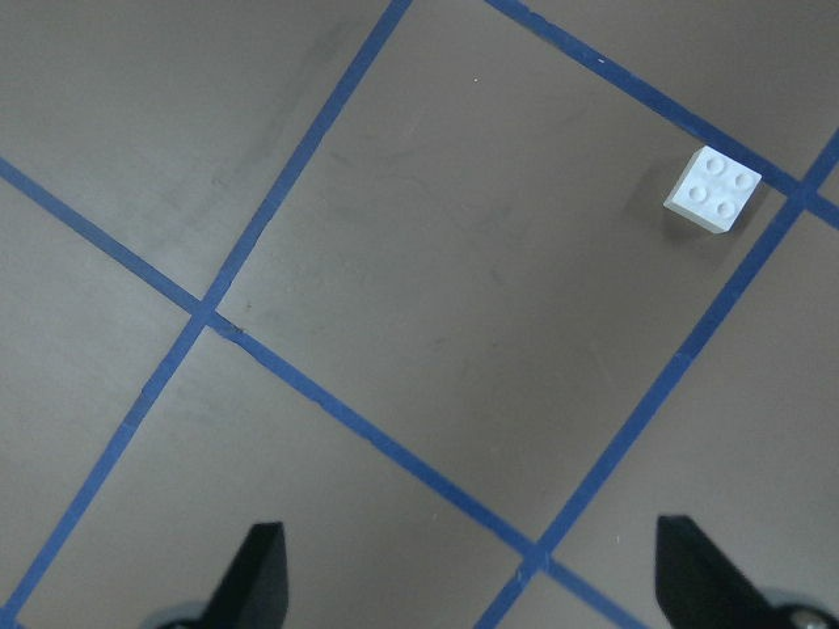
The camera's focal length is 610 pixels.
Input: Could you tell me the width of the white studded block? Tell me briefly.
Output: It's about 34 mm across.
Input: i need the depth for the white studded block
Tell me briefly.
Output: Around 304 mm.
